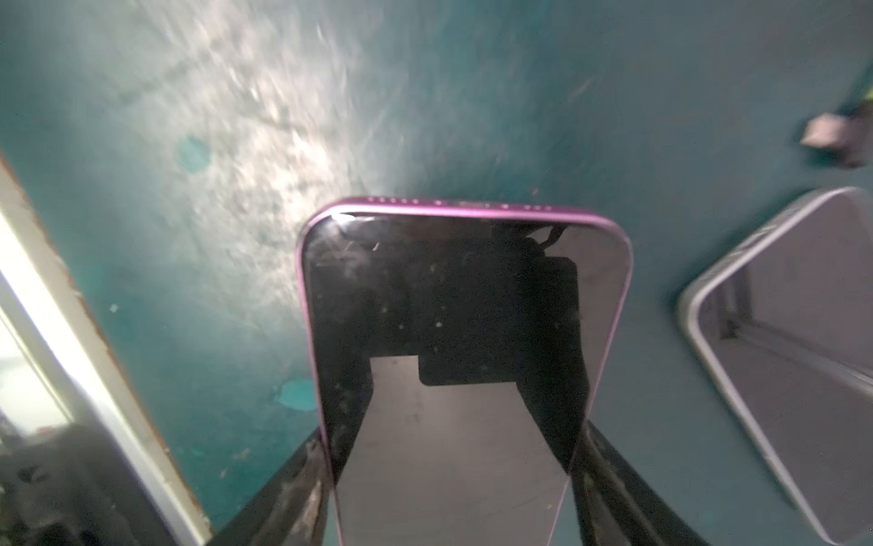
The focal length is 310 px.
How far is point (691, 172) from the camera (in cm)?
11.8
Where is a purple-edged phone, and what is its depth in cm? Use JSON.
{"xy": [462, 302], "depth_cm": 7.3}
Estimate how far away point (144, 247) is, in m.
0.108
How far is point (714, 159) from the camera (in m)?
0.117
